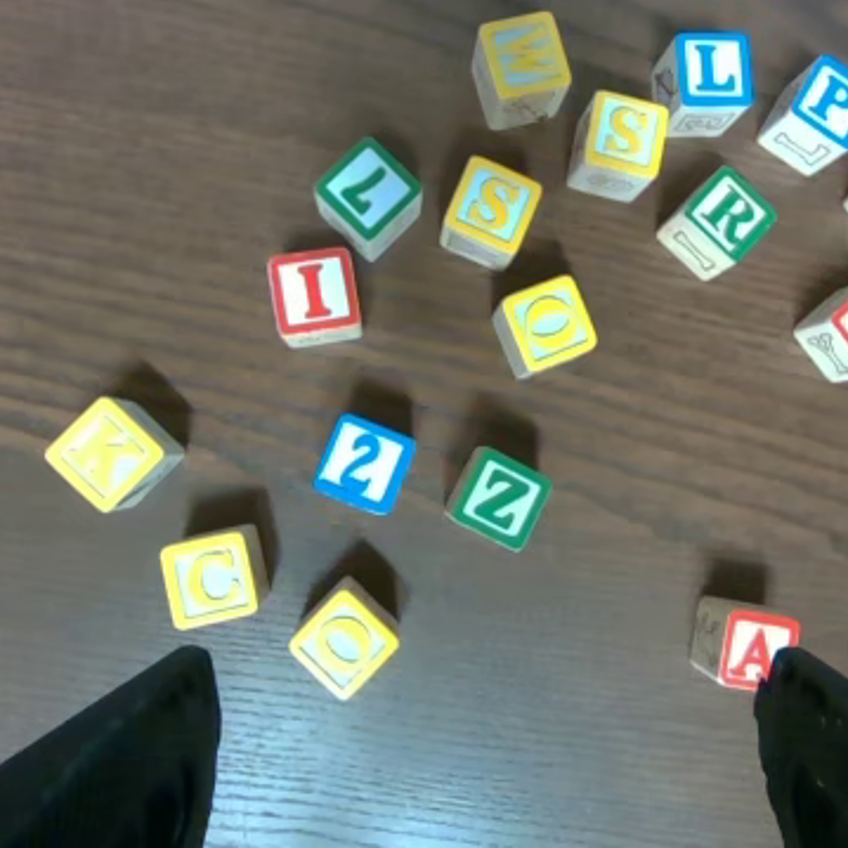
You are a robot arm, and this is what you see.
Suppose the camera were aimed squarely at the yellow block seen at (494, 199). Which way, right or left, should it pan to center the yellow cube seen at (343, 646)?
left
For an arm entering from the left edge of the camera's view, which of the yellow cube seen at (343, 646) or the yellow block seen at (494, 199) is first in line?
the yellow cube
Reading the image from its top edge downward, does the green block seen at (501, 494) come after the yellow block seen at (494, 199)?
yes
